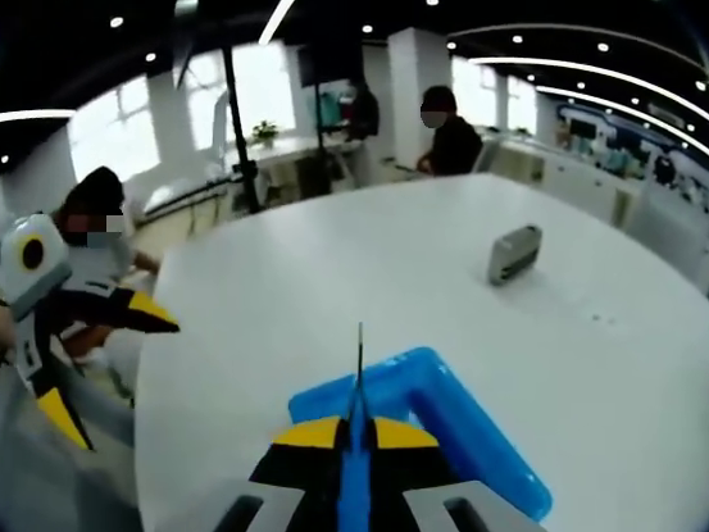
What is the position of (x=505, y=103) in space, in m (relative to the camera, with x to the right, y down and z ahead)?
(3.122, -3.462, 4.287)

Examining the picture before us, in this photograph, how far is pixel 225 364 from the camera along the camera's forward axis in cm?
26.8

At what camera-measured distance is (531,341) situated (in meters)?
0.266

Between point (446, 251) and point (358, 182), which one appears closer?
point (446, 251)

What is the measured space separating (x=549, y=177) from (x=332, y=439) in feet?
8.756

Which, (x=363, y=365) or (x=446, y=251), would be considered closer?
(x=363, y=365)

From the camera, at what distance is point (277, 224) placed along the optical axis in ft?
1.972

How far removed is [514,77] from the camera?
13.026 ft

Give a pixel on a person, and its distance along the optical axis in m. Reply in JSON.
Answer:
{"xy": [453, 144], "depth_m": 1.453}

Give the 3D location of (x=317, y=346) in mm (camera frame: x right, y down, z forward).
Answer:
(-41, 89, 290)

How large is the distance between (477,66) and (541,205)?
5.050 meters

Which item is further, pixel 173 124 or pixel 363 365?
pixel 173 124

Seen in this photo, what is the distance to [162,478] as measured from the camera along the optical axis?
0.142m

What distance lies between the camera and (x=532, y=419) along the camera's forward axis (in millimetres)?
184

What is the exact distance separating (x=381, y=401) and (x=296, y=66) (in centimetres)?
441.6

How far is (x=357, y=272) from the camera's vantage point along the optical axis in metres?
0.411

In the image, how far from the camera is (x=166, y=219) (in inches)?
131.05

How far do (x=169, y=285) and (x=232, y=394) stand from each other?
299mm
